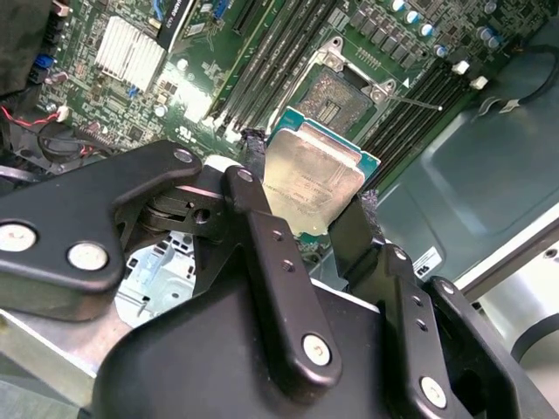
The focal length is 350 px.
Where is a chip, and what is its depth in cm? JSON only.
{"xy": [312, 180], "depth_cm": 14.3}
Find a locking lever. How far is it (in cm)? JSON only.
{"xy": [415, 103], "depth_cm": 28.5}
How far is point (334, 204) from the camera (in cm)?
15.0
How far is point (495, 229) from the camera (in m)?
0.200
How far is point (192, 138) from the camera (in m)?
0.314
